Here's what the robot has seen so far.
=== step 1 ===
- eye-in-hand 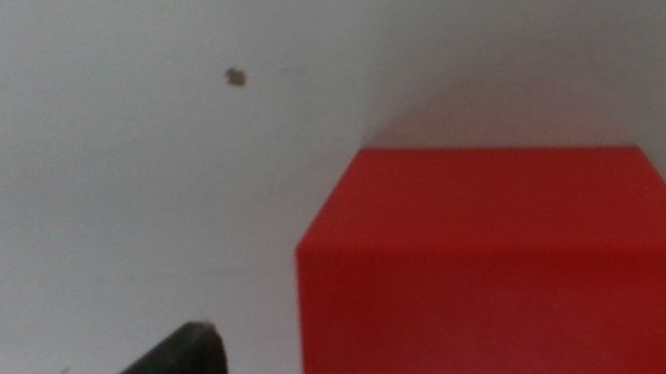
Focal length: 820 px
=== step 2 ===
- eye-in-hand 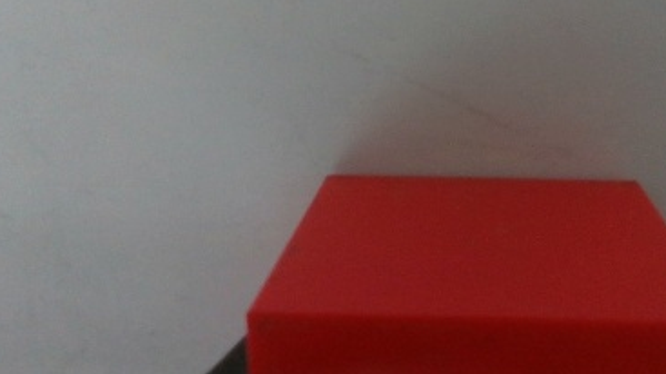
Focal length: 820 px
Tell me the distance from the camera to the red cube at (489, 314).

87 millimeters.

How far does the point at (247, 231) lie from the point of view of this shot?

135 millimeters.

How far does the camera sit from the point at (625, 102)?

125 millimeters.

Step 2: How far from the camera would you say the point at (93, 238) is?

138 millimeters.

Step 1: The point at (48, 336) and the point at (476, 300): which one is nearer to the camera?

The point at (476, 300).

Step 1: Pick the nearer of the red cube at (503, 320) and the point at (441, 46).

The red cube at (503, 320).

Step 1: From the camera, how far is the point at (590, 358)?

98 millimeters.

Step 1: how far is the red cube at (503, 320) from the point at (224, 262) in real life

67 millimeters.

